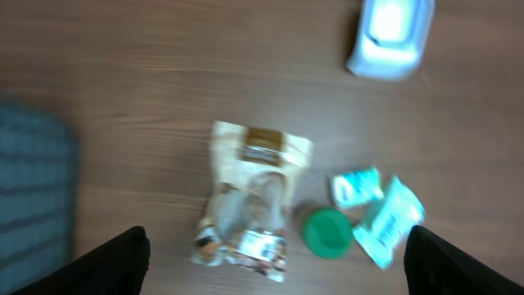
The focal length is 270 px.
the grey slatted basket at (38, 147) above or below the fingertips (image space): above
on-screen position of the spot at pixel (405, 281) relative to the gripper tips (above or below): below
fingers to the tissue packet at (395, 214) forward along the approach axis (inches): 10.1
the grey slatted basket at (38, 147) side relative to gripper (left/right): left
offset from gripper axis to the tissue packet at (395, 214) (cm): right 20.8 and down 20.4
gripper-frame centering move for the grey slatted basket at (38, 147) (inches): left 10.8 and down 2.7
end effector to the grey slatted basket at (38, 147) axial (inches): 8.6
